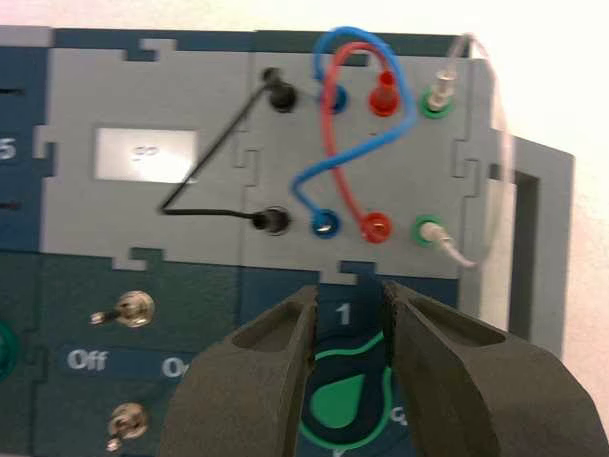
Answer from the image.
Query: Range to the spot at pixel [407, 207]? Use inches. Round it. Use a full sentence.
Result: The z-distance from the camera to the spot at pixel [407, 207] is 7 in.
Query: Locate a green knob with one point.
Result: [340, 399]
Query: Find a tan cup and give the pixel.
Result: No tan cup in view, so I can't say.
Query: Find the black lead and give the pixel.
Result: [209, 154]
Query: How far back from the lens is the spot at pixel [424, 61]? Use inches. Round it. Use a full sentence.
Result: Measured from the camera, the spot at pixel [424, 61] is 7 in away.
